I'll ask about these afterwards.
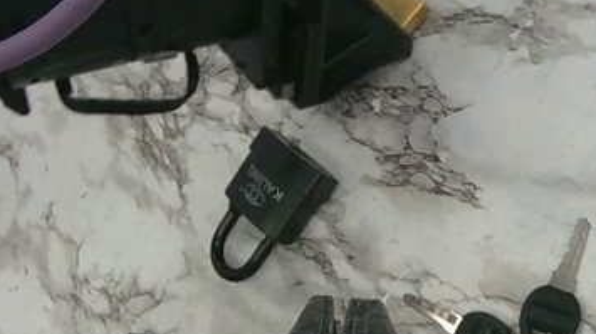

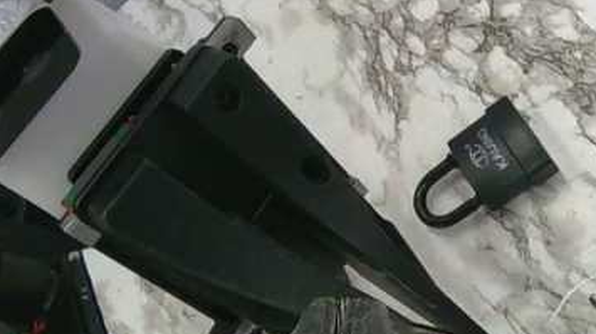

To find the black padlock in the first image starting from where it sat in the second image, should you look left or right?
left
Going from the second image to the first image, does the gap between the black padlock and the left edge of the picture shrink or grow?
shrink
